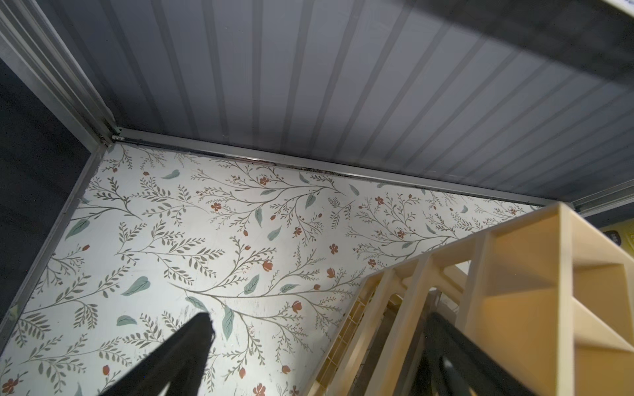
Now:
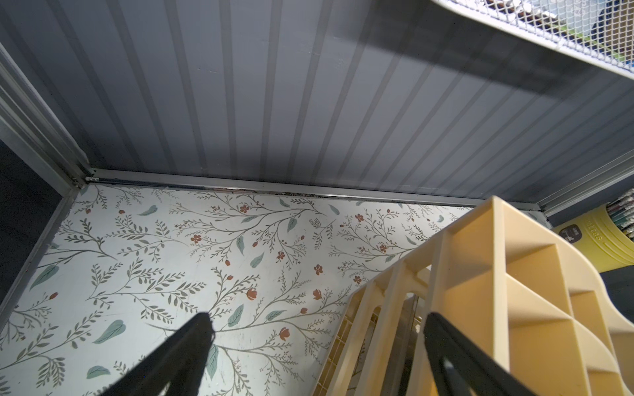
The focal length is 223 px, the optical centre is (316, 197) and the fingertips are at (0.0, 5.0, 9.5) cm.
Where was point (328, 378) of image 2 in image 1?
[337, 353]
